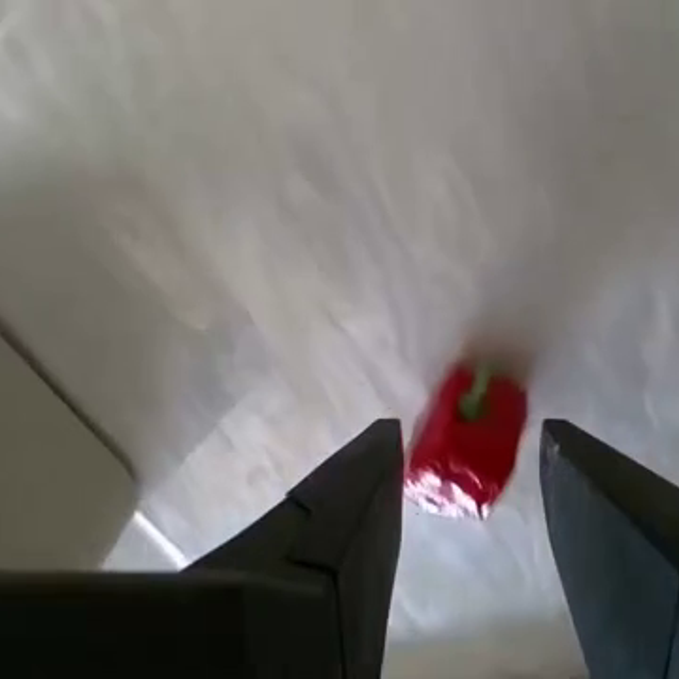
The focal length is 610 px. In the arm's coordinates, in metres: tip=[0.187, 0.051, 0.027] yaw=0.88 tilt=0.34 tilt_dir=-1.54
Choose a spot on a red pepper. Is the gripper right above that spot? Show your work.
Red pepper: at (470, 427)
Going straight down, the gripper lands at: (512, 335)
Offset right in the image ≈ -0.006 m
Offset up in the image ≈ -0.015 m
Image right, in the arm's axes = (cos(yaw), sin(yaw)) = (cos(0.88), sin(0.88)) = (0.637, 0.771)
Image up, in the arm's axes = (-sin(yaw), cos(yaw)) = (-0.771, 0.637)
Move = offset right × image right + offset up × image up = -0.006 × (0.637, 0.771) + (-0.015) × (-0.771, 0.637) = (0.008, -0.014) m
Target = tip + move = (0.187, 0.051) + (0.008, -0.014) = (0.195, 0.037) m
Length of the move = √(0.008² + (-0.014)²) = 0.016 m
Lined up (within 0.02 m)? 0.016 < 0.02, so yes
